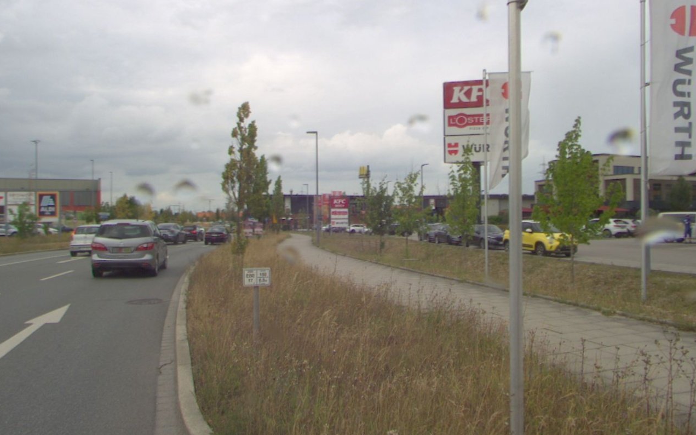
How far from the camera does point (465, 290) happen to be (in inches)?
412

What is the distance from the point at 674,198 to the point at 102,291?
199 ft

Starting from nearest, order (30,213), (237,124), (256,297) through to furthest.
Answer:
(256,297) → (237,124) → (30,213)

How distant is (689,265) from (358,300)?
17234mm

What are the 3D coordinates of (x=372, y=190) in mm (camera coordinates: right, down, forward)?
(1588, -1780, 36385)

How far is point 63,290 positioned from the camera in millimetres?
11584

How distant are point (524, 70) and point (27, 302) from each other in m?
10.1

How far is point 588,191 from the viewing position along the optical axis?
15.2 m

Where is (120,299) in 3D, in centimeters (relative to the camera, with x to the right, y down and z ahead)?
(-445, 154, 1037)

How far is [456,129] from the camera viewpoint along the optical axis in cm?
7194

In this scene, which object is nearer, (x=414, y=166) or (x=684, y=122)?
(x=684, y=122)

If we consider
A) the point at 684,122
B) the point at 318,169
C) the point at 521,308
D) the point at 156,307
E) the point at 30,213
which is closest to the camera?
the point at 521,308

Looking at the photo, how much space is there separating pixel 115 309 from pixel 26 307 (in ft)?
5.40

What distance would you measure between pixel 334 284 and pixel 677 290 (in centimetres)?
1110

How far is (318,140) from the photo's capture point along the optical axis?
115 ft

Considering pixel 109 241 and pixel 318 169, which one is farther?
pixel 318 169

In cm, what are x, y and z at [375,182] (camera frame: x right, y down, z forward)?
(225, -277, 4411)

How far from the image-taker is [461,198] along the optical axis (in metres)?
22.1

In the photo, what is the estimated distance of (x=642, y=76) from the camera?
12067 mm

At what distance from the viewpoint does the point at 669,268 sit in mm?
19556

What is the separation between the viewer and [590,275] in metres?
19.1

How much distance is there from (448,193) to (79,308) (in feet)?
53.4

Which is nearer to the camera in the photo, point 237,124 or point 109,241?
point 109,241
